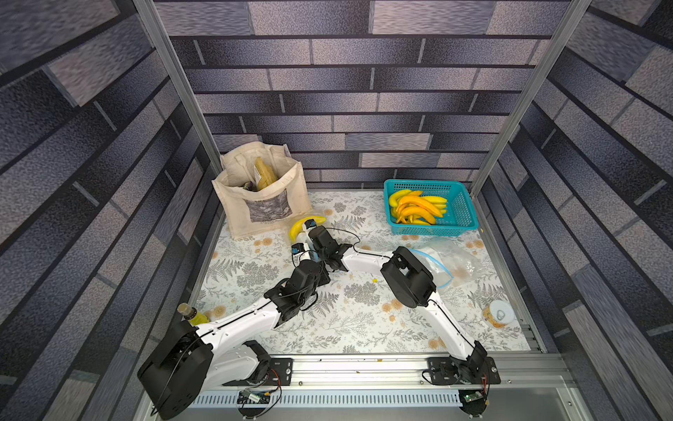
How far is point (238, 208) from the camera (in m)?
0.931
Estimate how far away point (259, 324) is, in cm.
54.2
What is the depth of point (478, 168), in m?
1.177
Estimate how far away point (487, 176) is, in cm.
117.3
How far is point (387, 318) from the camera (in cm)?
85.8
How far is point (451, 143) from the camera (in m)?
1.084
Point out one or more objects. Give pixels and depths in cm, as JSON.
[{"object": "yellow item in tote", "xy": [268, 175], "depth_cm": 95.6}]
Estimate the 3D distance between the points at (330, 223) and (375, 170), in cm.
33.0
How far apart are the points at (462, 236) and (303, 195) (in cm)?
68.6
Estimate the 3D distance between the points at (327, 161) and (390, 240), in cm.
44.8
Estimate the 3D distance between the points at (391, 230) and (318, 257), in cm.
36.1
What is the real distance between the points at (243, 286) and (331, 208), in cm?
48.9
